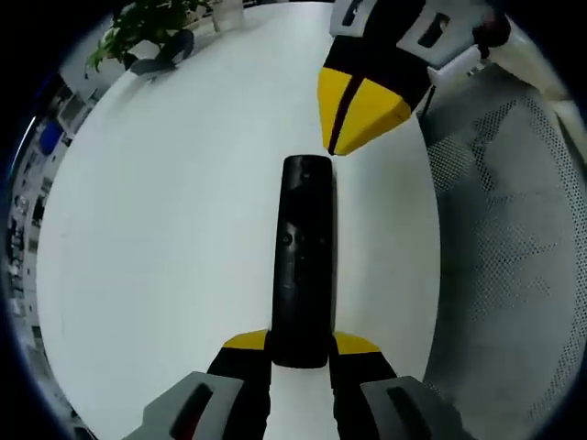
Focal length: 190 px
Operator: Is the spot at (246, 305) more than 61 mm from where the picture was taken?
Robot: yep
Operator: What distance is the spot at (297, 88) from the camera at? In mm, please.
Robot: approx. 182 mm
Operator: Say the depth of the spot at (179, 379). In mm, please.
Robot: approx. 114 mm
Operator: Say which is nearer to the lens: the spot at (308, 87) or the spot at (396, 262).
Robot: the spot at (396, 262)
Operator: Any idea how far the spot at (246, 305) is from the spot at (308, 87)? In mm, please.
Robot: approx. 238 mm
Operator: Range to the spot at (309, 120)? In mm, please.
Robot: approx. 168 mm
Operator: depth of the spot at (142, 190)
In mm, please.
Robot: approx. 156 mm
